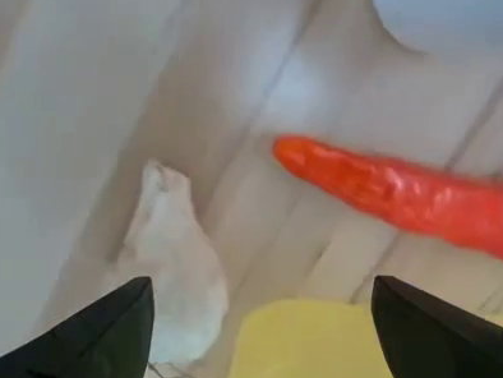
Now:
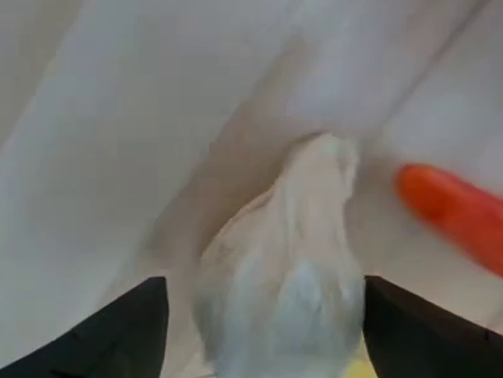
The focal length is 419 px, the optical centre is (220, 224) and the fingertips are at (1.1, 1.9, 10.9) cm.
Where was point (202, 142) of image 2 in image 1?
[119, 138]
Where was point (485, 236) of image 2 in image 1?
[355, 187]
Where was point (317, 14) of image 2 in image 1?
[200, 15]
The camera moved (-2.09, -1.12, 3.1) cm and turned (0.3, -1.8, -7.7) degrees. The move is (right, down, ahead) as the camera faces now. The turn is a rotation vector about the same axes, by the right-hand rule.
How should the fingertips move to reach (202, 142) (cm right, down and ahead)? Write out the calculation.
Match in image 1: (119, 138)
Lens distortion: small
Corrected for the turn = (119, 138) rotated by (-0.3, 1.8, 7.7) degrees = (145, 129)
Shift in x = 145 - 202 = -57 px
Pixels from centre = 145 - 220 = -75 px
Depth = (focal length * move right - pixels from centre * move ahead) / shift = (419 * (-2.09) - (-75) * 3.1) / (-57) = (-875.71 - (-232.5)) / (-57) = -643.21 / (-57) = 11.3 cm
Right of the camera = (x - centre x) * depth / focal length = (202 - 220) * 11.3 / 419 = -0.5 cm
Down from the camera = (y - centre y) * depth / focal length = (142 - 224) * 11.3 / 419 = -2.2 cm
From the fingertips = (right, down, depth) - fingertips = (-0.5, -2.2, 11.3) - (1.1, 1.9, 10.9) = (-1.6, -4.1, 0.4) cm
Between the fingers? no
